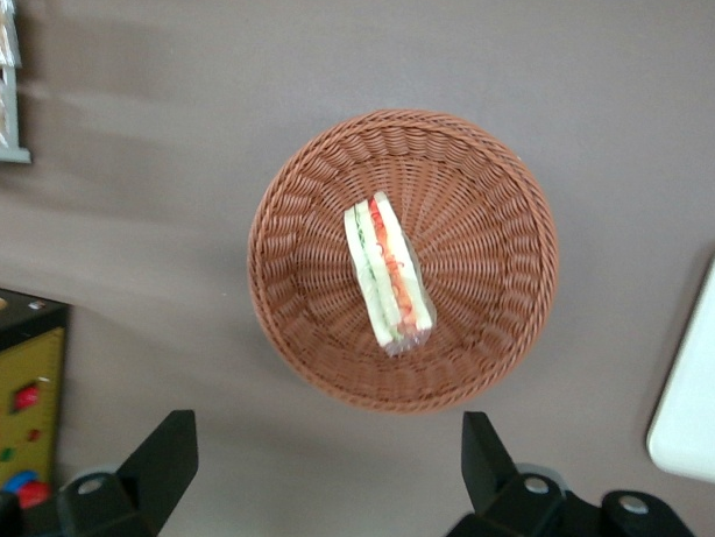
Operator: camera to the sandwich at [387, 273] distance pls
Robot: 0.391 metres
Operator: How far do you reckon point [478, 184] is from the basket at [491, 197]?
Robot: 0.019 metres
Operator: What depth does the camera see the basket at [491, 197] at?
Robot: 0.445 metres
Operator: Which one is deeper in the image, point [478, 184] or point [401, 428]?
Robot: point [401, 428]
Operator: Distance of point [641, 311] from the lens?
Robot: 0.475 metres
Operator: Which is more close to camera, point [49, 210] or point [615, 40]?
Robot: point [615, 40]
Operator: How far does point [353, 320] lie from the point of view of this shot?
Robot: 0.483 metres
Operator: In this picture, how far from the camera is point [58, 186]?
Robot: 0.492 metres
